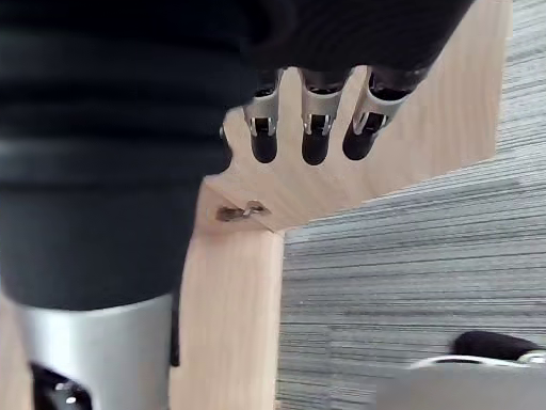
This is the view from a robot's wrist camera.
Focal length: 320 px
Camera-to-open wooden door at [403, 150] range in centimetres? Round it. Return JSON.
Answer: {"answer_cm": 47}
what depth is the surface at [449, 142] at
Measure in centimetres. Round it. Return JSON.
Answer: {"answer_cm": 47}
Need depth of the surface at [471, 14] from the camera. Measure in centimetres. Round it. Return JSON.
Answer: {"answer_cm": 32}
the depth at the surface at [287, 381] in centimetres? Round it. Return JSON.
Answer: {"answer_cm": 61}
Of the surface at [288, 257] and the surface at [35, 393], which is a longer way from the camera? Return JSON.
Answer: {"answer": "surface at [288, 257]"}
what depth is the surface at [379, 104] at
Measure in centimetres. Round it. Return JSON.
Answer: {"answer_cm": 13}
